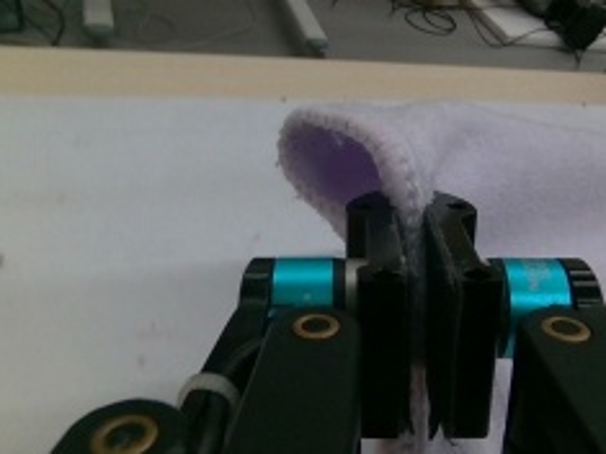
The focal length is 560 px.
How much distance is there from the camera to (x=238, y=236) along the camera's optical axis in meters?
0.211

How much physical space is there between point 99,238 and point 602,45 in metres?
2.408

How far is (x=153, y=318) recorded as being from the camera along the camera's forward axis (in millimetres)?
180

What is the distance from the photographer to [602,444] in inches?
2.06

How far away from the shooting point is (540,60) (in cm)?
197.2

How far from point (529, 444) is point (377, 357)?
2.4 cm

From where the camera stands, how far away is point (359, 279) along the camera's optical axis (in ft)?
0.269

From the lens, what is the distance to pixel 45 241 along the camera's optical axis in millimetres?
194

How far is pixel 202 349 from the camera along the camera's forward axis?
175 millimetres

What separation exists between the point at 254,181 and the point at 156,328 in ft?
0.261

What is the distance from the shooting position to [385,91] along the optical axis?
0.327 m

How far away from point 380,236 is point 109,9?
159.6 centimetres

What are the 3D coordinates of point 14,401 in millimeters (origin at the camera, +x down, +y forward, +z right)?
(46, 155, -76)

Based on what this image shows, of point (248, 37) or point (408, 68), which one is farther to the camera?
point (248, 37)

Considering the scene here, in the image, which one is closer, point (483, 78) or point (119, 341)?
point (119, 341)

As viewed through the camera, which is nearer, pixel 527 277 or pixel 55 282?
pixel 527 277

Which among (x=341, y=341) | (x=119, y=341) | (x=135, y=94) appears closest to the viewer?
(x=341, y=341)

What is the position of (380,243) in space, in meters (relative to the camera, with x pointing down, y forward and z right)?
(0.003, 0.090, 0.013)

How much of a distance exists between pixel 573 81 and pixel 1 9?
1.435 metres

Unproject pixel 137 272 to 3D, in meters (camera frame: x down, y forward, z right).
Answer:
(0.015, 0.192, -0.054)

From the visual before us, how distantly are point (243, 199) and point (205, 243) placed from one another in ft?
0.095

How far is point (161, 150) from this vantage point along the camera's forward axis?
238 millimetres

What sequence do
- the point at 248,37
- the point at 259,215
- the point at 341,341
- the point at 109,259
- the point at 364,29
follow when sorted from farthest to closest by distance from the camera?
the point at 364,29 → the point at 248,37 → the point at 259,215 → the point at 109,259 → the point at 341,341
